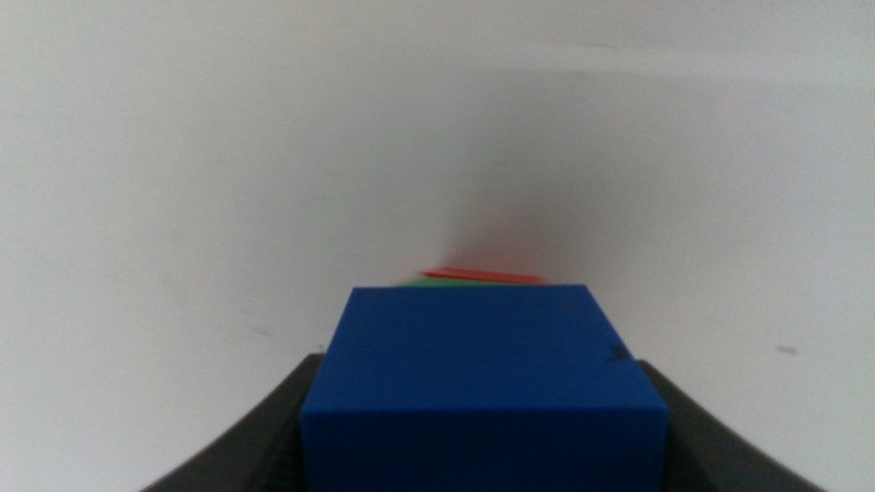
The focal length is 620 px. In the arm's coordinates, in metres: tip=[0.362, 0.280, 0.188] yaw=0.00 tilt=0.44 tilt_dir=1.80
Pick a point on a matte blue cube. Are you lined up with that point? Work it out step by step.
Matte blue cube: at (484, 394)
Spot straight below the gripper: (466, 415)
Error right in the image ≈ 0.003 m
Error up in the image ≈ 0.004 m
Image right, in the arm's axes = (cos(yaw), sin(yaw)) = (cos(0.00), sin(0.00)) = (1.000, 0.000)
Image up, in the arm's axes = (-sin(yaw), cos(yaw)) = (0.000, 1.000)
Move = error right × image right + error up × image up = 0.003 × (1.000, 0.000) + 0.004 × (0.000, 1.000) = (0.003, 0.004) m
Goal = tip + move = (0.362, 0.280) + (0.003, 0.004) = (0.365, 0.284) m
Distance to move = √(0.003² + 0.004²) = 0.005 m
Lined up (within 0.02 m)? 0.005 < 0.02, so yes
